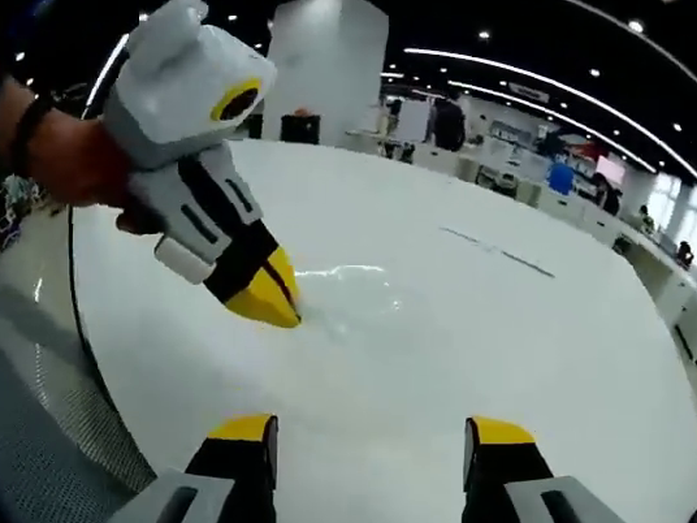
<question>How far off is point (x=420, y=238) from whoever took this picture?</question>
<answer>39.3 centimeters</answer>
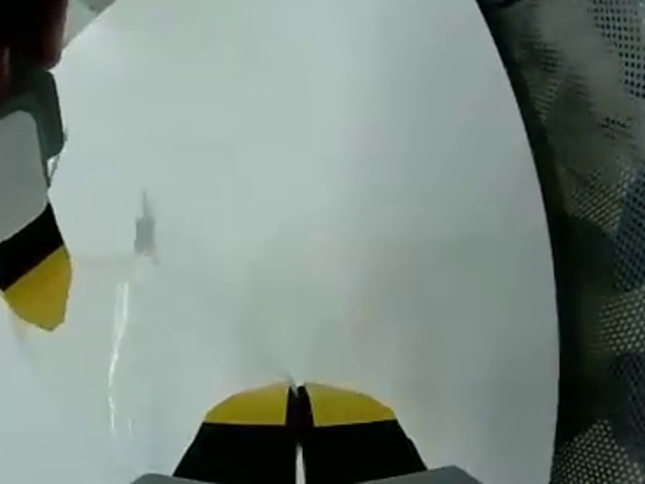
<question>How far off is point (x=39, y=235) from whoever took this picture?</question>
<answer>7.6 centimeters</answer>
